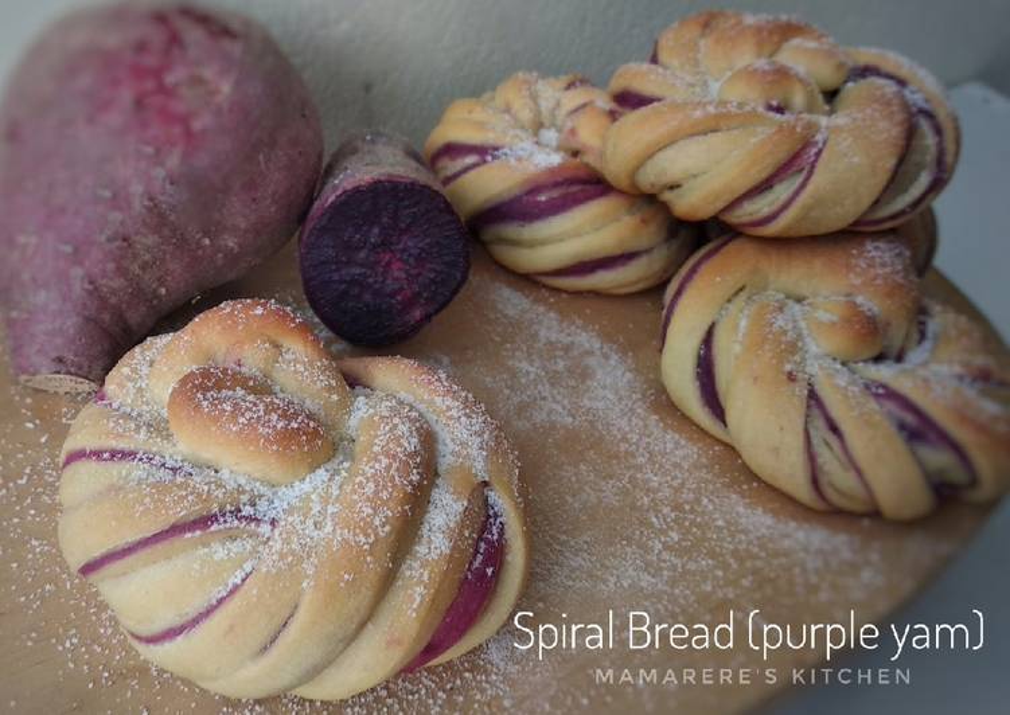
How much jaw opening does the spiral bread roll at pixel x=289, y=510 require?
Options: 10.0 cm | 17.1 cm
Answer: 10.0 cm
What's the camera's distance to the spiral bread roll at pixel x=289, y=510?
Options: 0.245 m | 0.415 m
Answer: 0.245 m
